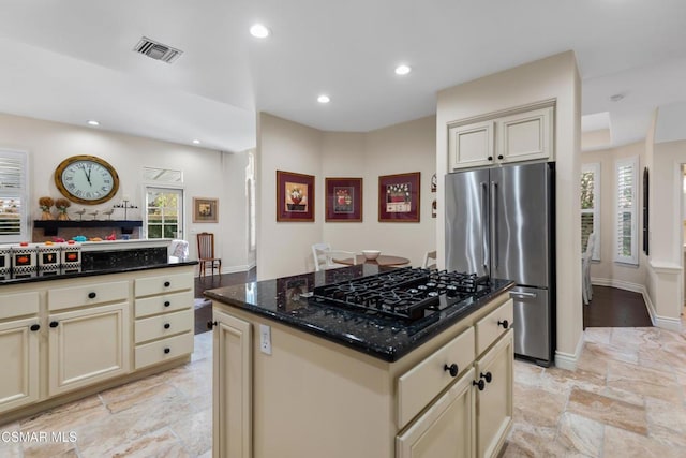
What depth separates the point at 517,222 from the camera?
2.70 metres

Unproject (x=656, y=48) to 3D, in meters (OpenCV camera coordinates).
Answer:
(2.54, -1.46, 2.52)

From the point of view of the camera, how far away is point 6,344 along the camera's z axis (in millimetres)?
1860

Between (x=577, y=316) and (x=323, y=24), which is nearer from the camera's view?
(x=323, y=24)

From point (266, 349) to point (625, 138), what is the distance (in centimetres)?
680

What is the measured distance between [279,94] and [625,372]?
4227 millimetres

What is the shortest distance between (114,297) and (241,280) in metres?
4.51

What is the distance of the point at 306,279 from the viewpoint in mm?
1844

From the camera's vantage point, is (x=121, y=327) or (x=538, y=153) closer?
(x=121, y=327)

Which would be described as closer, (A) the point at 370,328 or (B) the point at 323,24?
(A) the point at 370,328

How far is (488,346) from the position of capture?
1.45 m

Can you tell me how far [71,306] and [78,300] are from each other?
0.05 m

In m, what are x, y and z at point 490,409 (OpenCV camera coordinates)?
(0.70, 0.85, 1.47)

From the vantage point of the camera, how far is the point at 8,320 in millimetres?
1857

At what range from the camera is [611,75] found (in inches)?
120

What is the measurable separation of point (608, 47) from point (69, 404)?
4.86 m

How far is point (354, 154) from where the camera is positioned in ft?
16.4

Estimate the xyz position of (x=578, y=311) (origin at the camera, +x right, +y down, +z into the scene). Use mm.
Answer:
(2151, 755, 2840)

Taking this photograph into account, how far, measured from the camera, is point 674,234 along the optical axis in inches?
154

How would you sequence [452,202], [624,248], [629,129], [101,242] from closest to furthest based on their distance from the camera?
[101,242]
[452,202]
[629,129]
[624,248]

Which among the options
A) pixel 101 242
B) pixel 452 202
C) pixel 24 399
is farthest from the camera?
pixel 452 202

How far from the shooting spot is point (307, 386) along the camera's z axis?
1062 mm

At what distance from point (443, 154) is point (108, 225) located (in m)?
6.13
